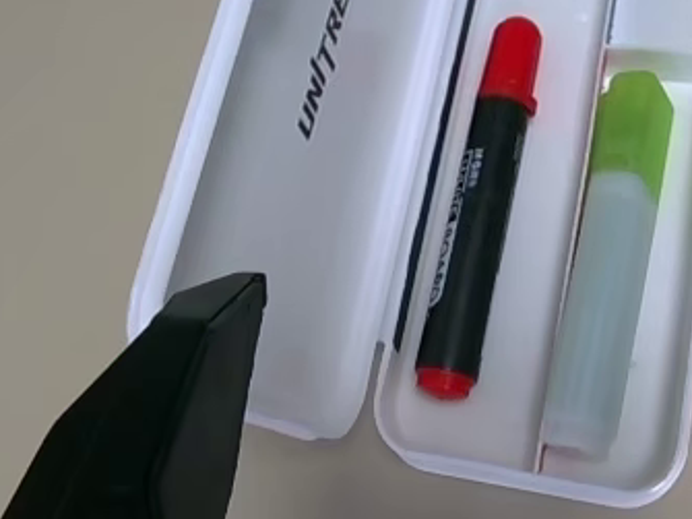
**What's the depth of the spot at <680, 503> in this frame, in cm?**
I'd say 20.3 cm.

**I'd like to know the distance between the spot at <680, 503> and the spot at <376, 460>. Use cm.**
8.4 cm

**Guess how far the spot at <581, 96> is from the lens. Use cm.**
About 25.4 cm.

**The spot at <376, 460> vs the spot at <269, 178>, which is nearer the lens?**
The spot at <269, 178>.

